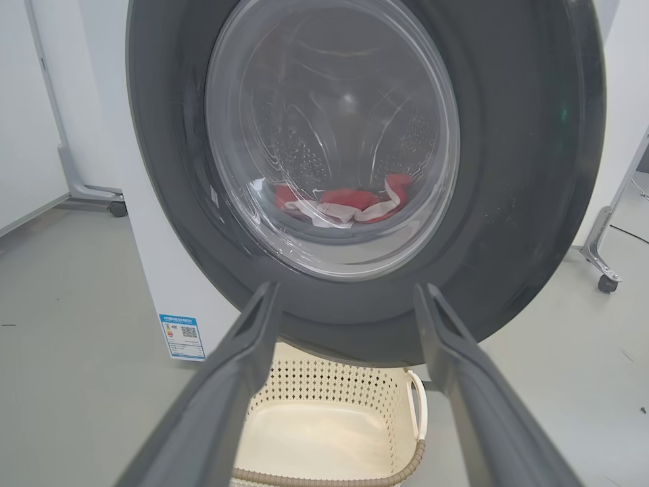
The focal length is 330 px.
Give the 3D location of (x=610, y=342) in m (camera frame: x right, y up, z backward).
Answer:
(0.718, -0.248, -0.739)

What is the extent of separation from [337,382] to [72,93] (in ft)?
3.72

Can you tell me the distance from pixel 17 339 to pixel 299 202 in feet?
2.23

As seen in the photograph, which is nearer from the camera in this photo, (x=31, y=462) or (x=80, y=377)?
(x=31, y=462)

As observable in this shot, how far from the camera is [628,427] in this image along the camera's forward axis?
1.775 feet

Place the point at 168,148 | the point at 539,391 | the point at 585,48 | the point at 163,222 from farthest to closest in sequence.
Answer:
the point at 539,391
the point at 163,222
the point at 168,148
the point at 585,48

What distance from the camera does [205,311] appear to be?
572mm

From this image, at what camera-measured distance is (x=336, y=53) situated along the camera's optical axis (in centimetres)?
40.5

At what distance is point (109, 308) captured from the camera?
2.613 feet

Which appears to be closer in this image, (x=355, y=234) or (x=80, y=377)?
(x=355, y=234)

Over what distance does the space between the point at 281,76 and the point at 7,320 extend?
808 millimetres

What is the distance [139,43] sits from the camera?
35.3 centimetres

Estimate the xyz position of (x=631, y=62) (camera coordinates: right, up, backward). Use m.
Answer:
(0.808, 0.482, -0.785)

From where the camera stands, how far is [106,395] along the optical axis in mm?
596

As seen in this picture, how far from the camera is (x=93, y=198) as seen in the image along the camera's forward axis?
1.19m

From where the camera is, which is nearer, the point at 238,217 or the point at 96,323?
the point at 238,217

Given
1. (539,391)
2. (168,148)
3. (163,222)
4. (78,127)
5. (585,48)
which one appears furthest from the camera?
(78,127)

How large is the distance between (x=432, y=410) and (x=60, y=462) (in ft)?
1.98

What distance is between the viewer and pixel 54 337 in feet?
2.32

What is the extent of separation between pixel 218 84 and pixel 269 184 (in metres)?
0.14

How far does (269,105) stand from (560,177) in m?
0.36

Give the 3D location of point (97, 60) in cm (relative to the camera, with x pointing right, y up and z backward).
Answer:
(-26.0, 21.0, -39.8)

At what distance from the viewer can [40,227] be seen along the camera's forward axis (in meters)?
1.11
